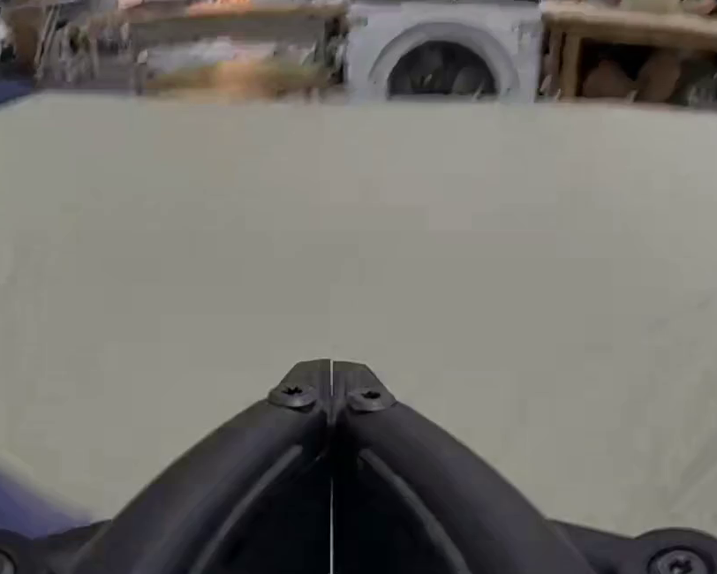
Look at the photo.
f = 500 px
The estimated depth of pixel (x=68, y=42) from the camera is 360 centimetres.
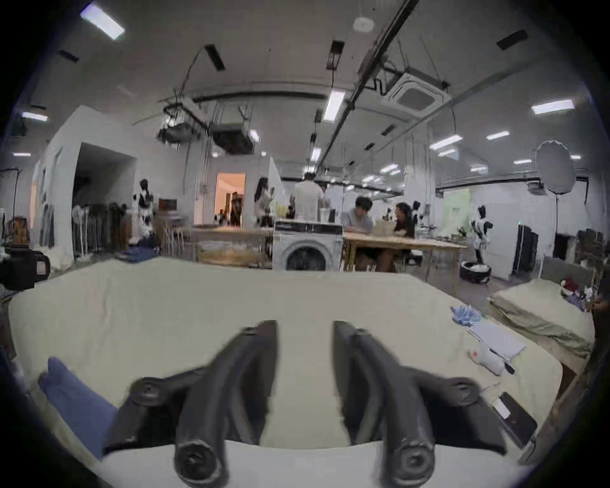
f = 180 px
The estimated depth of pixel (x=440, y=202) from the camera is 549 centimetres.
